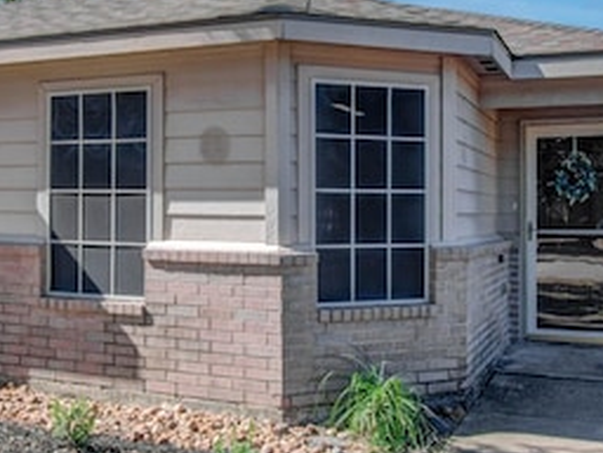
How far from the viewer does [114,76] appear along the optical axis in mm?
6358

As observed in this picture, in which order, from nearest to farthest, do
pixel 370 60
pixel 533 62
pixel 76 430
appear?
pixel 76 430 → pixel 370 60 → pixel 533 62

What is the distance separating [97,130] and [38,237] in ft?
3.53

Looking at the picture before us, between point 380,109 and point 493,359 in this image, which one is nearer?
point 380,109

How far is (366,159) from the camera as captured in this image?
6.33 m

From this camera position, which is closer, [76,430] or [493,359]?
[76,430]

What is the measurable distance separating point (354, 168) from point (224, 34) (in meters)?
1.46

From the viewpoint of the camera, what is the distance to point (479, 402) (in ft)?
22.3

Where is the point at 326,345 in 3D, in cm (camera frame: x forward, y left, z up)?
(609, -17, -89)

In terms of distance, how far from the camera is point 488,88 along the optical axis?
314 inches

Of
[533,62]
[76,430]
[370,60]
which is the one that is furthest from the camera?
[533,62]

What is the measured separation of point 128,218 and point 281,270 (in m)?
1.43

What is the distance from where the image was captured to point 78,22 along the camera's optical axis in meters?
6.77

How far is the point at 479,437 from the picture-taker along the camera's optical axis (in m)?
5.90

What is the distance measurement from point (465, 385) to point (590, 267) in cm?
298

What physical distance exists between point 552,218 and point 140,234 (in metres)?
4.80

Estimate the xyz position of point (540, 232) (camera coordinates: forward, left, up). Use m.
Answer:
(9.02, -2.56, -0.06)

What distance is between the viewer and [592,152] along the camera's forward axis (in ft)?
29.2

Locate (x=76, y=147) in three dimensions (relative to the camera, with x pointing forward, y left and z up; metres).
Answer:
(6.55, 1.89, 0.66)

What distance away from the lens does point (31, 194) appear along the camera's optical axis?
6.70m

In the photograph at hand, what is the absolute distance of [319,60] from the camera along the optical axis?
6.04 meters

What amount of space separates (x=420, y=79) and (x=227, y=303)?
2.35 m

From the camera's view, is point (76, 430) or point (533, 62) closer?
point (76, 430)
